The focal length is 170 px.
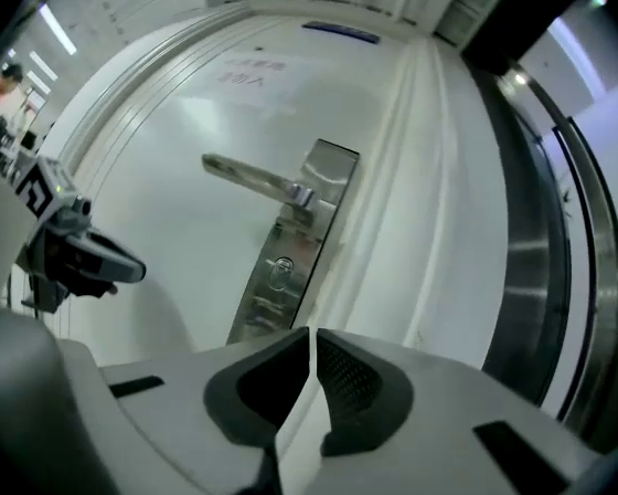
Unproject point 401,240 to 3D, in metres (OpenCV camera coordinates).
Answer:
(0.100, -0.008, 0.166)

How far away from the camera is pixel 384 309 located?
15.3cm

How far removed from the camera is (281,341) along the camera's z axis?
0.296 ft

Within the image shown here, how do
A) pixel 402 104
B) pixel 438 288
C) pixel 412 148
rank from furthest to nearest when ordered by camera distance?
pixel 402 104
pixel 412 148
pixel 438 288

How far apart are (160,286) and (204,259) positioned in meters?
0.09

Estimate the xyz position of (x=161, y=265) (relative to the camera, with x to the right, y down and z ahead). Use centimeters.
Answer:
(-21.6, 2.6, 19.9)

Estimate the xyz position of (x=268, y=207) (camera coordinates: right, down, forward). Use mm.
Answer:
(-54, -54, 218)

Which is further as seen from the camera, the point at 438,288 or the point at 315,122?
the point at 315,122

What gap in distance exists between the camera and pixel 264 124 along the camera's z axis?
24.2 cm

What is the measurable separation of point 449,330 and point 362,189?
0.22m

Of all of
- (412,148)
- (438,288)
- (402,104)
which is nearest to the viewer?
(438,288)

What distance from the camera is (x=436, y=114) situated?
0.650 ft

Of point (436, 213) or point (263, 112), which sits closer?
point (436, 213)

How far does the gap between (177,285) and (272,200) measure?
0.588 ft

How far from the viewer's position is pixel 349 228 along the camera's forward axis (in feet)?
0.63

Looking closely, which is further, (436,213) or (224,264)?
(224,264)

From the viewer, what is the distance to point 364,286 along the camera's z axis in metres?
0.16

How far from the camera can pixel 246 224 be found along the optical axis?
21.3cm

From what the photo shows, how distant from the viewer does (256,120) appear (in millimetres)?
243

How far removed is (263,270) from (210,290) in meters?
0.08

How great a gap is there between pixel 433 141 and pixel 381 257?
0.20 metres

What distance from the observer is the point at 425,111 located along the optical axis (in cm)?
20.2

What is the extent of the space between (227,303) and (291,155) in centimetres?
22.6
